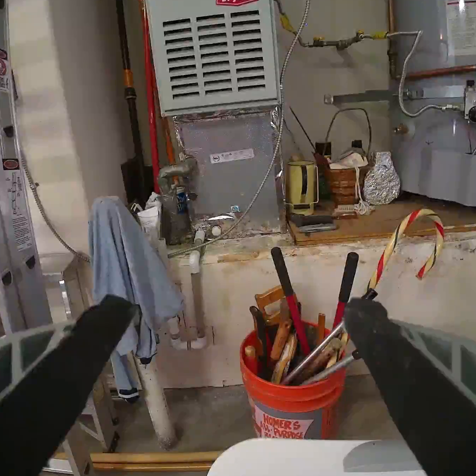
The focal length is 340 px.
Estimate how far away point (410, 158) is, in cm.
132.9
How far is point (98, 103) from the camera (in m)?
1.19
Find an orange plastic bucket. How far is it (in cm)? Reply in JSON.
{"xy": [285, 412], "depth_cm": 90.7}
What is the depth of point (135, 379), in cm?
99.5
